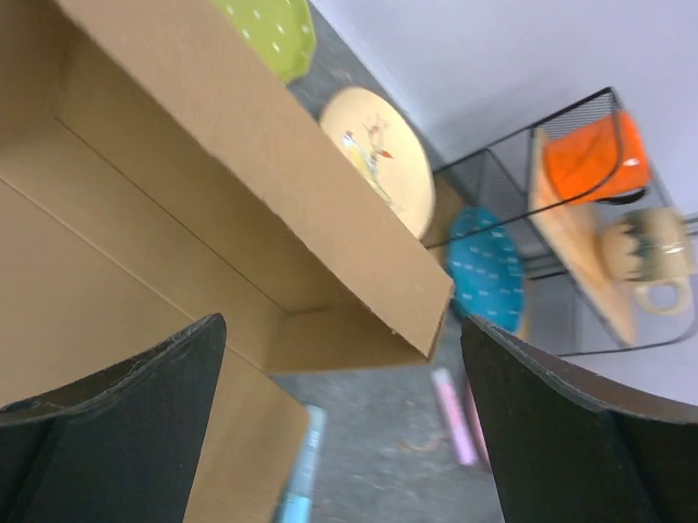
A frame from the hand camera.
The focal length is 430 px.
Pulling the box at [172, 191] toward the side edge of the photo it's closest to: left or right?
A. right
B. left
B
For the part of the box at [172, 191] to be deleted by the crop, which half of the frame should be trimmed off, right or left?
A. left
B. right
A
